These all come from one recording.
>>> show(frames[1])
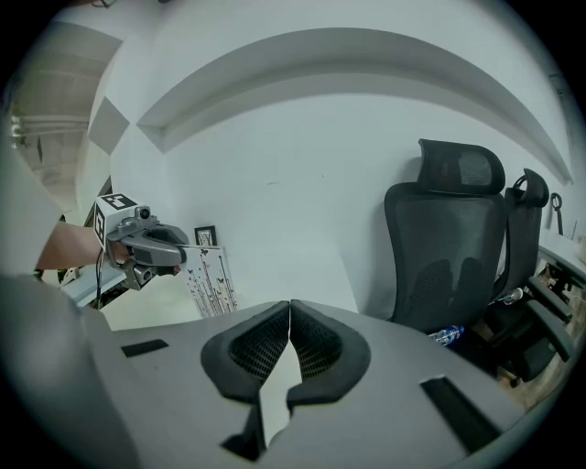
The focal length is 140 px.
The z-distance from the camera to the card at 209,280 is 16.0 cm.
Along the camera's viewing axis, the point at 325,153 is 40.5 cm out.
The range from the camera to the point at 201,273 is 15.9 cm.
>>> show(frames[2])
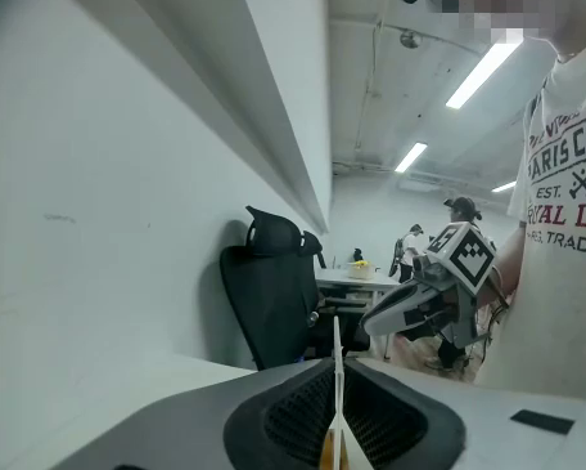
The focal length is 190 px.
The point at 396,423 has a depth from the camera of 4.6 cm.
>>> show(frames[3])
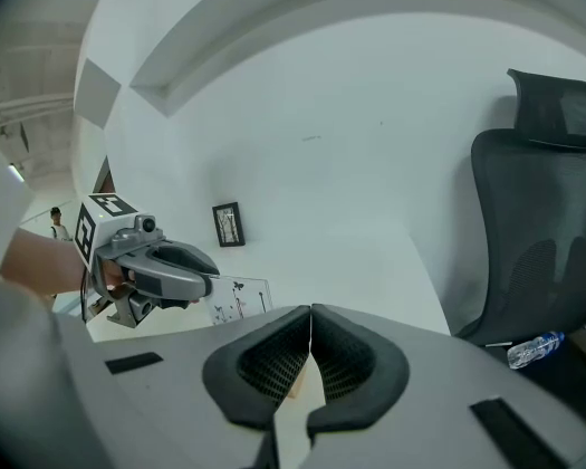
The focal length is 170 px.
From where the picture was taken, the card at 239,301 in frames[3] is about 16.2 cm away.
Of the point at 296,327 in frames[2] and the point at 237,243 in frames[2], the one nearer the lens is the point at 237,243 in frames[2].
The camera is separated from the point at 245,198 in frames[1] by 49.8 cm.
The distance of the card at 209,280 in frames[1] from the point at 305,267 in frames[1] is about 33.5 cm.
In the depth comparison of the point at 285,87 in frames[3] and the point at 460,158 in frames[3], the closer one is the point at 460,158 in frames[3].
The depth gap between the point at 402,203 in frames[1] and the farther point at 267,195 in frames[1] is 14.3 cm.
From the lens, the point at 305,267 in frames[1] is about 45.3 cm away.
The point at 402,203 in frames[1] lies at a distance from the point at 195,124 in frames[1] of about 84.0 cm.
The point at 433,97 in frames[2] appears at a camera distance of 192.6 cm.
